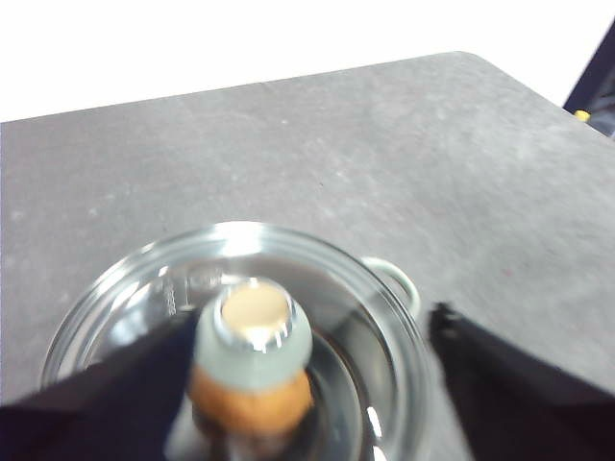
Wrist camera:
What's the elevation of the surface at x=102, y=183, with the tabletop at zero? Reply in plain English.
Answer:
Measured up from the tabletop, the surface at x=102, y=183 is at 0.0 cm.
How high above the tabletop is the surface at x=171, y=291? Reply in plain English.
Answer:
Measured up from the tabletop, the surface at x=171, y=291 is at 11.5 cm.
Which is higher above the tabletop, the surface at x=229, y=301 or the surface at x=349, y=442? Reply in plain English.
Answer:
Of the surface at x=229, y=301 and the surface at x=349, y=442, the surface at x=229, y=301 is higher.
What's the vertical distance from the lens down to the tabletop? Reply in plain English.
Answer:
The lens's height over the tabletop is 40.6 cm.
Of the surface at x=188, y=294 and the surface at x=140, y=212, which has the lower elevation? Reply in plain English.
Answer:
The one that's lower is the surface at x=140, y=212.
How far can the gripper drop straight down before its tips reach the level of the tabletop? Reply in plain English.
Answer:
The fingertips are 29.3 cm off the tabletop.
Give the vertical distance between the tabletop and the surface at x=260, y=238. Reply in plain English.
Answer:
Measured up from the tabletop, the surface at x=260, y=238 is at 13.2 cm.
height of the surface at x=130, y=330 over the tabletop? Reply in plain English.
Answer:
Relative to the tabletop, the height of the surface at x=130, y=330 is 11.1 cm.
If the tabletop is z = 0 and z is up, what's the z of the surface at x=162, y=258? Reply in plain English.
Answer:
Relative to the tabletop, the height of the surface at x=162, y=258 is 13.6 cm.
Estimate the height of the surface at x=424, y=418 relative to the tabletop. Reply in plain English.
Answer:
Measured up from the tabletop, the surface at x=424, y=418 is at 12.6 cm.
